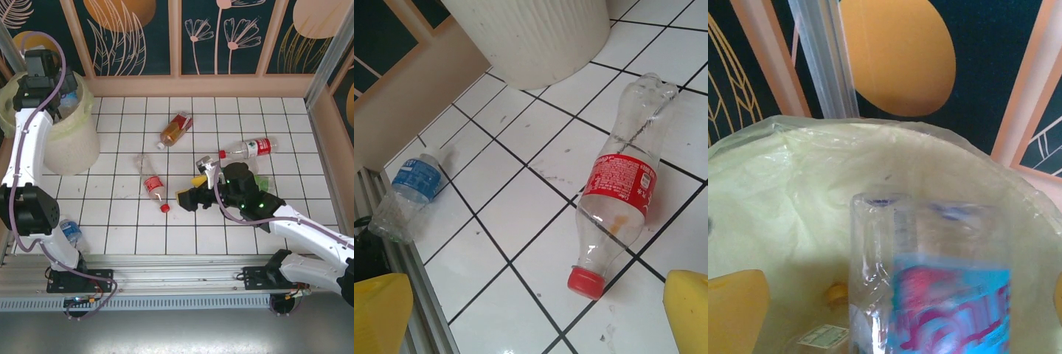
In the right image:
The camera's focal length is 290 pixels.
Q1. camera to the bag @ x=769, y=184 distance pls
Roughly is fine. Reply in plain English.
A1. The bag @ x=769, y=184 has a depth from the camera of 207 mm.

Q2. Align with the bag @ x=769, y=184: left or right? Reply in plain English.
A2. From the hand's current position, the bag @ x=769, y=184 is to the left.

